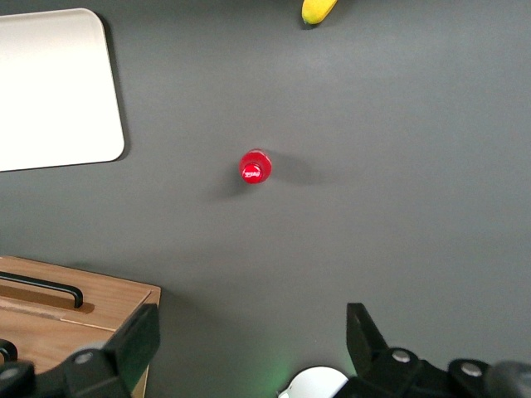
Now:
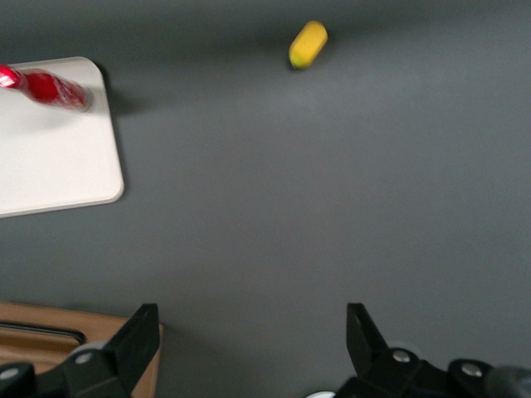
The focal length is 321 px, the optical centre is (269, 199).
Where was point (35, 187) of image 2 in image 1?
[36, 143]
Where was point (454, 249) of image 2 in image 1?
[468, 229]
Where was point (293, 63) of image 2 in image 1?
[304, 17]
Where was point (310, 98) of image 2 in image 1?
[323, 58]
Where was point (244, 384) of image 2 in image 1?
[241, 352]
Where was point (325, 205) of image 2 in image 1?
[333, 175]
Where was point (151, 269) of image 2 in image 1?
[151, 232]
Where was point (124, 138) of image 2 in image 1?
[125, 96]
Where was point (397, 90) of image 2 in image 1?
[418, 53]
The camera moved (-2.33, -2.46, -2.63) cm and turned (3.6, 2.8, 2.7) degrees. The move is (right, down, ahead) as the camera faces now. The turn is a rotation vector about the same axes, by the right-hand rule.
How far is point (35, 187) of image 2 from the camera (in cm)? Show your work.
Same point in image 1: (36, 143)
Lens distortion: small
With the camera's turn undone = (36, 143) rotated by (-3.6, -2.8, -2.7) degrees = (11, 174)
Disparity in x = 11 - 35 = -24 px
Pixels from centre = 11 - 269 = -258 px
Depth = (focal length * move right - pixels from centre * move ahead) / disparity = (321 * (-2.33) - (-258) * (-2.63)) / (-24) = (-747.93 - 678.54) / (-24) = -1426.47 / (-24) = 59.4 cm
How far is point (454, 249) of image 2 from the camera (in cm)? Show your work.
Same point in image 1: (468, 229)
Lens distortion: small
With the camera's turn undone = (468, 229) rotated by (-3.6, -2.8, -2.7) degrees = (450, 239)
Disparity in y = 239 - 249 = -10 px
Pixels from centre = 239 - 199 = 40 px
Depth = (focal length * move down - pixels from centre * move ahead) / disparity = (321 * (-2.46) - 40 * (-2.63)) / (-10) = (-789.66 - (-105.2)) / (-10) = -684.46 / (-10) = 68.4 cm
